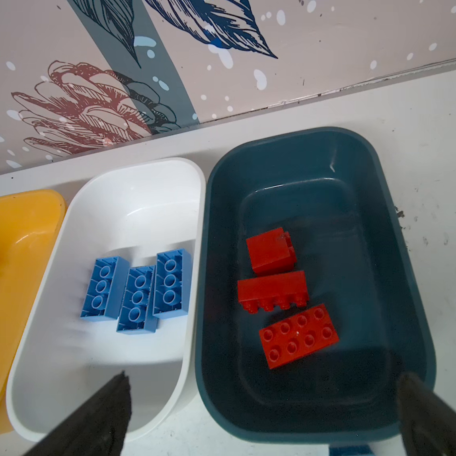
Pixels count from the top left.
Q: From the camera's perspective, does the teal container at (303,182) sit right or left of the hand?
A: right
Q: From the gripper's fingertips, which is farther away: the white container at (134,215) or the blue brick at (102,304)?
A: the white container
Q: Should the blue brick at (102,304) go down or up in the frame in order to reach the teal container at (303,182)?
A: up
